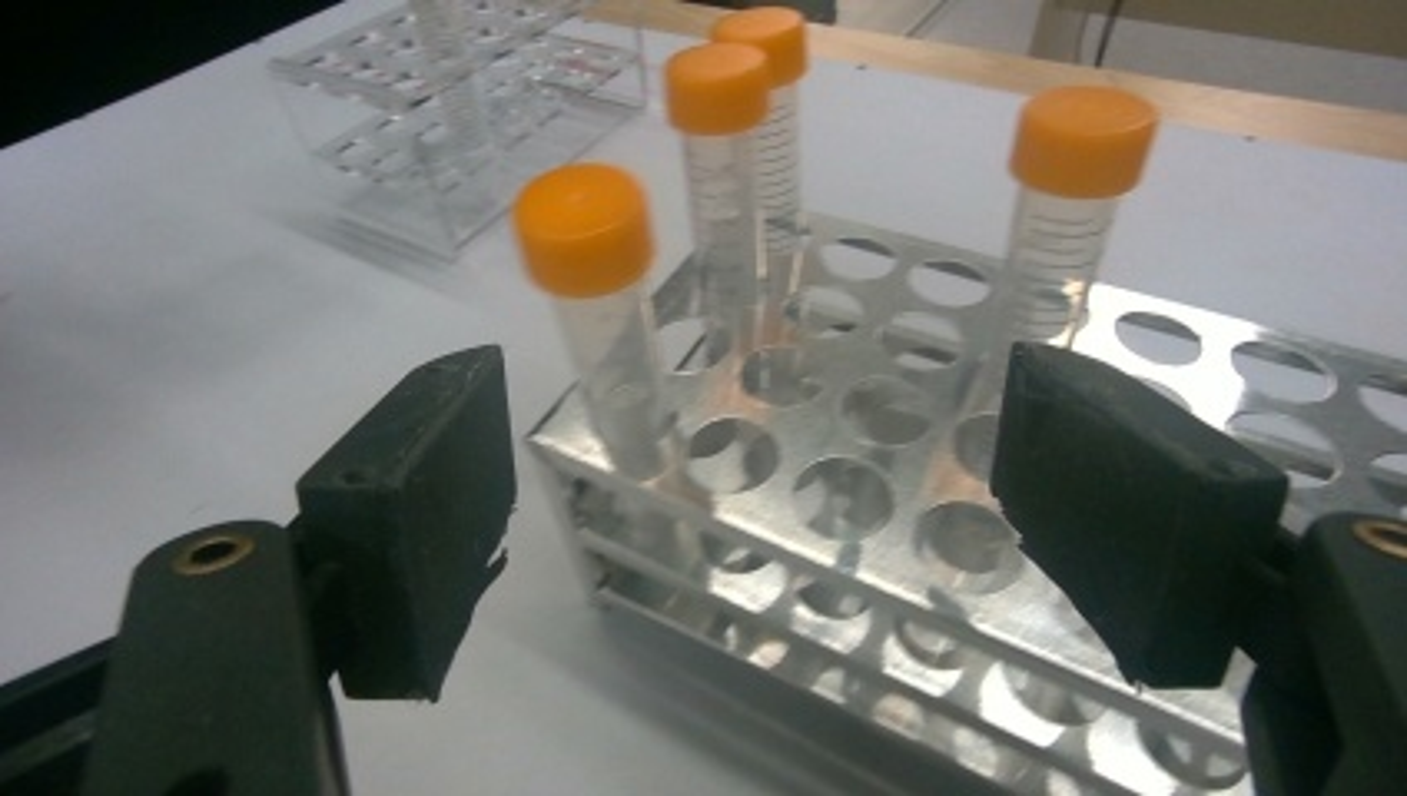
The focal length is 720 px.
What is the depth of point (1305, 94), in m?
1.71
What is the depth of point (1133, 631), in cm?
7.6
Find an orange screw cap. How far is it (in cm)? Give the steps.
Pixel: (715, 74)
Endpoints: (668, 89), (768, 89)
Apparent size = 768 − 668 = 100 px
Actual size ≈ 1.9 cm
Distance = focal length × actual size ÷ apparent size = 720 × 1.9 ÷ 100 = 13.7 cm
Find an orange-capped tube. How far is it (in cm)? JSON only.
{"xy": [579, 207], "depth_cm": 10.6}
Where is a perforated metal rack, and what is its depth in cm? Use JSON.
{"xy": [814, 548], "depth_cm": 12.7}
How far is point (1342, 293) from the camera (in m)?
0.27
